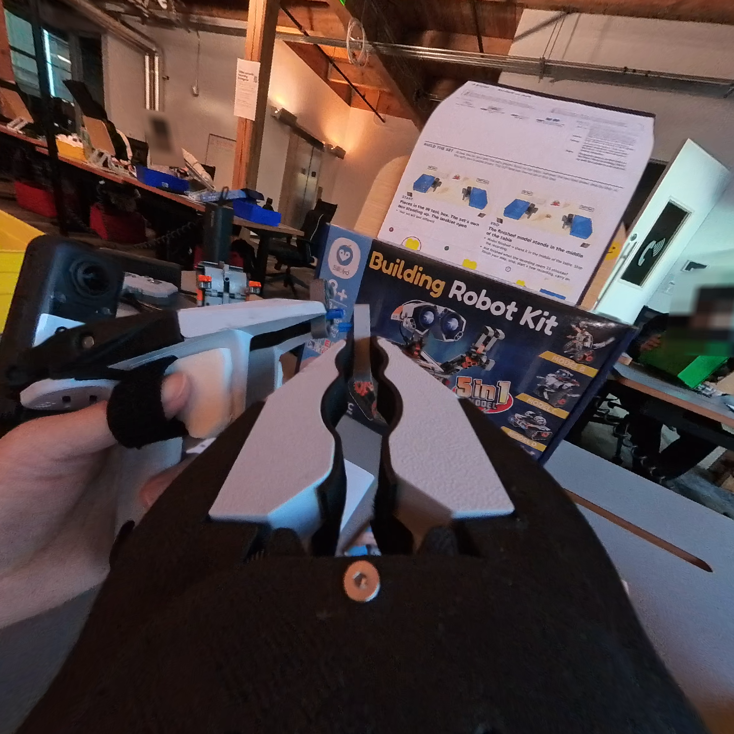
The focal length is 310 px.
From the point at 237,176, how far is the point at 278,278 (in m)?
1.081

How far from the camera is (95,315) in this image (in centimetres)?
19.3

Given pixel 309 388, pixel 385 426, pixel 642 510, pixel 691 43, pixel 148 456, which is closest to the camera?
pixel 309 388

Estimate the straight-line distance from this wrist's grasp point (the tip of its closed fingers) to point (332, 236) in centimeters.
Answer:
25.2

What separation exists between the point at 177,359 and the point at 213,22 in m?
7.007

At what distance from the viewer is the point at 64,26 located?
4.731m

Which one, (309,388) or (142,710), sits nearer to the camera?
(142,710)

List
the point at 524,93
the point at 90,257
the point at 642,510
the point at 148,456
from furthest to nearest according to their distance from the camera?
the point at 524,93 > the point at 642,510 > the point at 90,257 > the point at 148,456

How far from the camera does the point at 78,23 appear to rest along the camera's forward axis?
4.771 meters

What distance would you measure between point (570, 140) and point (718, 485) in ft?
10.233

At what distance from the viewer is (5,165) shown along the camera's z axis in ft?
12.099

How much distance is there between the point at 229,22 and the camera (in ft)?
14.593

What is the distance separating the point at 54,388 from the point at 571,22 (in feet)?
17.250

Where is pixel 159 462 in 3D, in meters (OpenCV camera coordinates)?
(-0.104, 0.048, 0.154)

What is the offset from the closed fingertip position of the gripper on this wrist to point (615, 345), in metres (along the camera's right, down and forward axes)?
(0.216, -0.005, 0.113)

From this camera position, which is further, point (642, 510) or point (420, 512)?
point (642, 510)

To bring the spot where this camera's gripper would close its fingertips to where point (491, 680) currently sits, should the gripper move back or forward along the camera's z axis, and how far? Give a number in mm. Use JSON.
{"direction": "back", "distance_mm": 113}

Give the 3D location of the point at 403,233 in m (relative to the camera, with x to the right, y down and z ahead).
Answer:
(0.054, -0.194, 0.447)

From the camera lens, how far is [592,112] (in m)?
0.439

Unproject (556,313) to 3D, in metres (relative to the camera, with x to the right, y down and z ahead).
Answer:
(0.171, -0.048, 0.278)

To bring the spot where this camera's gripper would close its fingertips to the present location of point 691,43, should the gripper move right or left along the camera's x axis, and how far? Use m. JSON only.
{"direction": "right", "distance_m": 3.010}

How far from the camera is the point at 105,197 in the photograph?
2.836m

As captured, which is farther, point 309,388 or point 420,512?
point 309,388

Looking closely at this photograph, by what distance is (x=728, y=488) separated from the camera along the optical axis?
2.206 meters

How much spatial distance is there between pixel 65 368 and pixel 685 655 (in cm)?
47.7

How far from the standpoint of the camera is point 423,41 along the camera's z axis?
4244mm

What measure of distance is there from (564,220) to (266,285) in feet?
10.969
